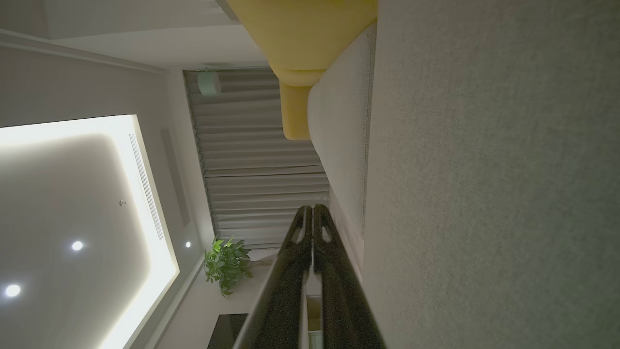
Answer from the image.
Operator: Does the potted plant at (x=225, y=264) fall at a range of less than 8 m from the camera? (yes/no)
Robot: Yes
Operator: How much distance separates the camera from point (x=256, y=126), in m? Just the number.
Robot: 3.69
Operator: hey which is further back, point (x=119, y=59) or point (x=476, y=85)
Robot: point (x=119, y=59)
Operator: Which is farther away in this picture, point (x=481, y=225) or point (x=382, y=189)?
Robot: point (x=382, y=189)
Operator: So how far away from us is point (x=136, y=160) in this picture, in m? Just the number.
Robot: 2.60
Operator: the depth at point (x=89, y=51), in m? Just the number.
Robot: 1.90
Operator: If I drew a straight line from point (x=256, y=126) to the potted plant at (x=225, y=264), how long would it be, in m? Just the number.
Robot: 2.11
Operator: How distant is point (x=382, y=189) from point (x=481, y=225), in m? Just the number.
Robot: 0.17
